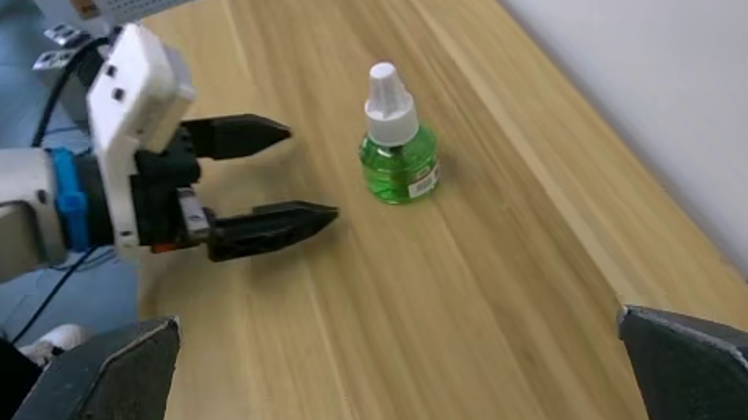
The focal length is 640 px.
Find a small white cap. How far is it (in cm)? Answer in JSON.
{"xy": [390, 109], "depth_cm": 35.8}
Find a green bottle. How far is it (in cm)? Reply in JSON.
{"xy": [398, 153], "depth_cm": 37.6}
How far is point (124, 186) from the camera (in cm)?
32.9
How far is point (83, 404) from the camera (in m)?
0.069
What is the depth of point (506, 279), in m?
0.341
